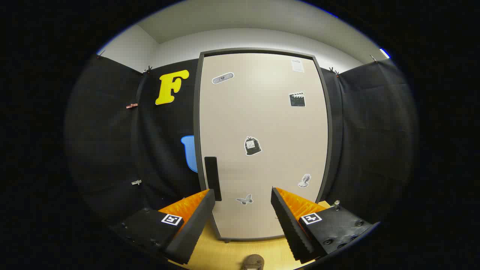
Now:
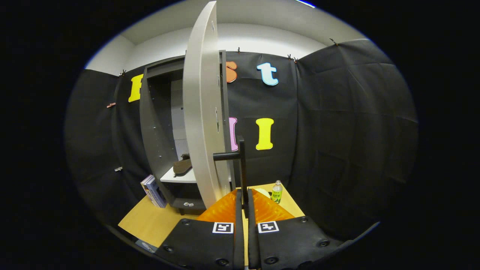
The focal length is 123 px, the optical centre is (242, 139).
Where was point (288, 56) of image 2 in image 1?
[331, 69]
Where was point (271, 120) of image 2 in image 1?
hidden
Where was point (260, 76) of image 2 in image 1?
hidden
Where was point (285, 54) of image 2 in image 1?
[327, 67]
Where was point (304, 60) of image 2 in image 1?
[347, 75]
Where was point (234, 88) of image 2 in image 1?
hidden
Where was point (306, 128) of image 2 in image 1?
[351, 146]
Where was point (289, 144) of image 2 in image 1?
[334, 162]
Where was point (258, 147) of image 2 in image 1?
hidden
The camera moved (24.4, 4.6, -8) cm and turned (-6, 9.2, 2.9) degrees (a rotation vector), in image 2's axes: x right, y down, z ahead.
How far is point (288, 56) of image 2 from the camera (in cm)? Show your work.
Same point in image 1: (331, 69)
Lens distortion: too large to triangulate
Estimated depth ≈ 88.6 cm
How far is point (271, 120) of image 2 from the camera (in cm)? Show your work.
Same point in image 1: hidden, so can't triangulate
Estimated depth ≈ 100.6 cm
